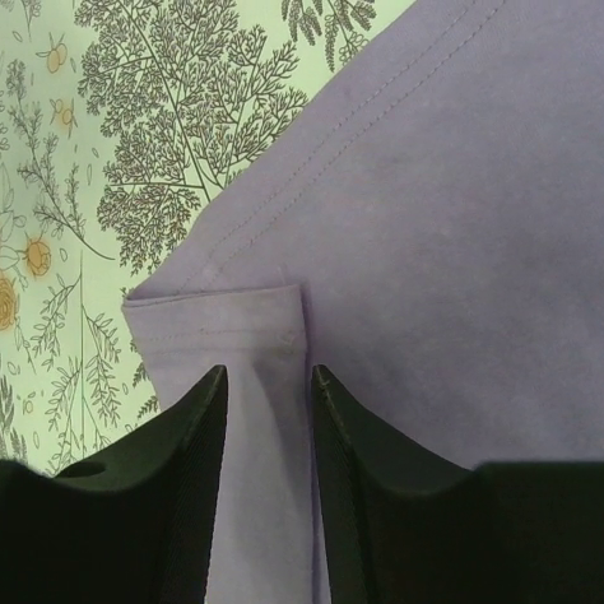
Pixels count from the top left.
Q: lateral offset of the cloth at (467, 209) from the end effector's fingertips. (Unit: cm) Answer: Right: 5 centimetres
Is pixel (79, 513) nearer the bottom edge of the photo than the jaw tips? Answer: Yes
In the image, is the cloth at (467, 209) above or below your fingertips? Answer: Above
